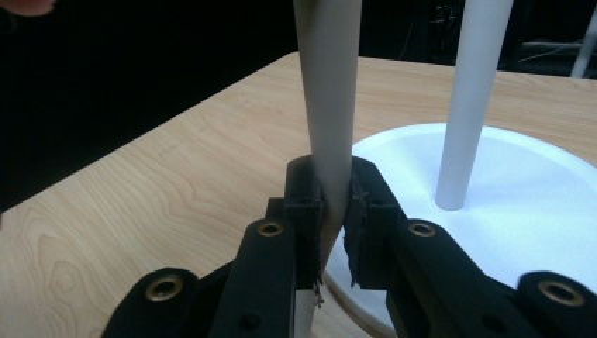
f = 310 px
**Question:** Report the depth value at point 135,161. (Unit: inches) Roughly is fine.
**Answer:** About 15 in

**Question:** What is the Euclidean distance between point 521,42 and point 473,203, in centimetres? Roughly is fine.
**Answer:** About 158 cm

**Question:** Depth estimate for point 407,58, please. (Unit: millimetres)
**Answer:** About 1471 mm

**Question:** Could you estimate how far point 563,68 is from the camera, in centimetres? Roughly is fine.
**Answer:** About 138 cm

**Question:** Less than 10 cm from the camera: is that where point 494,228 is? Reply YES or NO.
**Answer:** NO

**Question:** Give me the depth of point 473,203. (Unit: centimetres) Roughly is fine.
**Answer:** About 22 cm

